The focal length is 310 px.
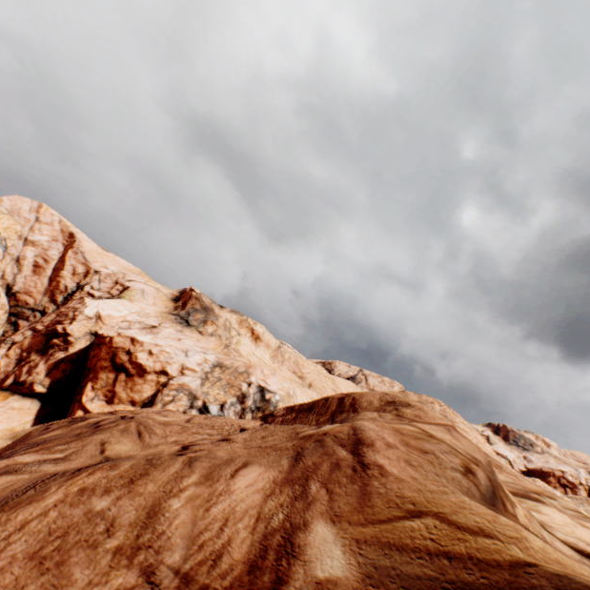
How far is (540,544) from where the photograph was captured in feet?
14.4

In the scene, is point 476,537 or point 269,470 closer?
point 476,537

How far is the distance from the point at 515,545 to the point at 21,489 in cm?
784

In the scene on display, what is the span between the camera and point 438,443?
7.75 meters

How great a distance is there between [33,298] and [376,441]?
4054cm

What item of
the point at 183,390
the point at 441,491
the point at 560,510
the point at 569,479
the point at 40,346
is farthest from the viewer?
the point at 569,479

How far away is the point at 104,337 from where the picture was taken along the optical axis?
24.1 m

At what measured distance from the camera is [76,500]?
476cm

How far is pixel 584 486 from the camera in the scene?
75936 millimetres

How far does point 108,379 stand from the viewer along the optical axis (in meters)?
23.5

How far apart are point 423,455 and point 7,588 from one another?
293 inches

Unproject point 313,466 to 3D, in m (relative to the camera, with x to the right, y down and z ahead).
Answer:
(0.38, 3.63, 6.38)

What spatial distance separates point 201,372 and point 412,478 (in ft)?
74.3

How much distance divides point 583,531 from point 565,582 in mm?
5879

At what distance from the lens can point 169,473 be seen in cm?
541

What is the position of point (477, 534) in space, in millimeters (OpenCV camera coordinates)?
(2652, 3500, 4432)

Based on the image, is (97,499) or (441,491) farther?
(441,491)

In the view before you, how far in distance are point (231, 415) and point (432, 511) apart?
835 inches

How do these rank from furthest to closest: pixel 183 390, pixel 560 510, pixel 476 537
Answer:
pixel 183 390 → pixel 560 510 → pixel 476 537

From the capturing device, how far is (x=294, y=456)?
7014 millimetres

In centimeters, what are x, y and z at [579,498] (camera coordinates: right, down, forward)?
(4474, 3203, 4789)

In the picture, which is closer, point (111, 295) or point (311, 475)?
point (311, 475)

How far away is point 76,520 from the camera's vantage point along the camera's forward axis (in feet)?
14.8
